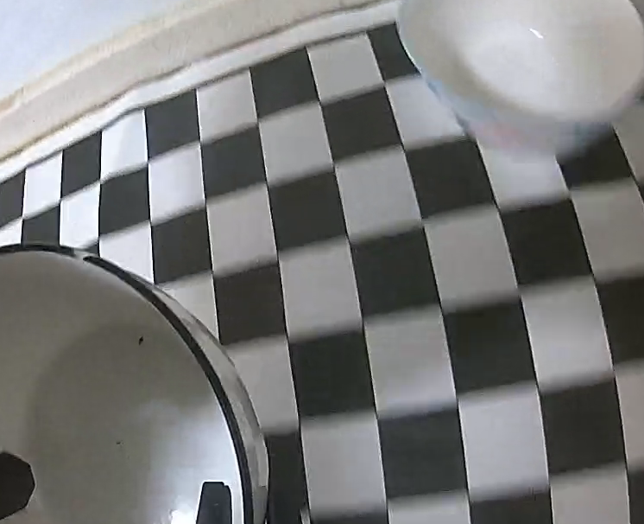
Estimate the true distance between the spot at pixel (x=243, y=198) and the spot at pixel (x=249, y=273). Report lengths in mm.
Around 43 mm.
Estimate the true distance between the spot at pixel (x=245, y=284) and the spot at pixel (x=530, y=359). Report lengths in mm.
Around 145 mm.
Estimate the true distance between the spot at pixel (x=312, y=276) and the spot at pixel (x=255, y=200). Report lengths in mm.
Around 55 mm.
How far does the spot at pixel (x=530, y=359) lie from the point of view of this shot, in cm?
Close to 22.5 cm.
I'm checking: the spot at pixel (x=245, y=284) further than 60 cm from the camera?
no
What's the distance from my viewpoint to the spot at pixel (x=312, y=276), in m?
The camera is 0.265 m from the spot at pixel (x=312, y=276).
